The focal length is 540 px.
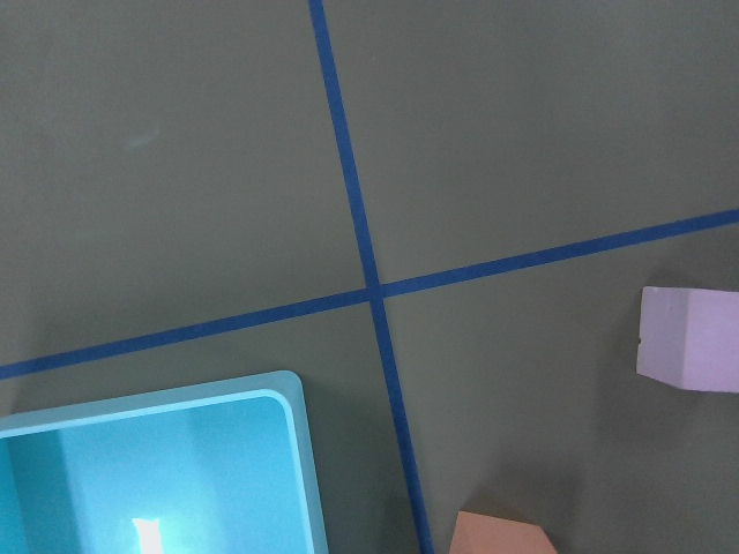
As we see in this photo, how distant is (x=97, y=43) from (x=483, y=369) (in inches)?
14.45

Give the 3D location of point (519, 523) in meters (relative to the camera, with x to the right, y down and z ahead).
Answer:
(0.110, 0.180, 0.394)

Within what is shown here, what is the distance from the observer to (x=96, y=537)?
0.392 metres

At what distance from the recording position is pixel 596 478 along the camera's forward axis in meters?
0.396

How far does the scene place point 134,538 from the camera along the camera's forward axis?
15.45 inches

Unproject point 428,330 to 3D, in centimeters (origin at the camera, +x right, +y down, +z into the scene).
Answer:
(4.4, 3.8, 39.3)

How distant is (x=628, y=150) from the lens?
1.275 ft

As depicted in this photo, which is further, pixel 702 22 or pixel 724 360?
pixel 702 22

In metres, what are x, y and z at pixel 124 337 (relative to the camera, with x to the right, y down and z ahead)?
(-0.180, 0.043, 0.393)

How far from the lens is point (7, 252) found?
391 mm

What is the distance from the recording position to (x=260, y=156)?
38.8 cm

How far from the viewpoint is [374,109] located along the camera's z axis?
15.23 inches

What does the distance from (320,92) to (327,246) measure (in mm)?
111

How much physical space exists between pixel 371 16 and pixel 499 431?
31.5cm

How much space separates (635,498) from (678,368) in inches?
4.72

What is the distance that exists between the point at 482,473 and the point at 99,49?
41.7 centimetres

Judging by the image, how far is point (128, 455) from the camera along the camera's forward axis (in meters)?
0.391

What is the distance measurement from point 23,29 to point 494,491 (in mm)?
482

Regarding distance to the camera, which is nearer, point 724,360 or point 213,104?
point 724,360

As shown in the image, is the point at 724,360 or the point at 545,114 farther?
the point at 545,114

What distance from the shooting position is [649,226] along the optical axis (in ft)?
1.282
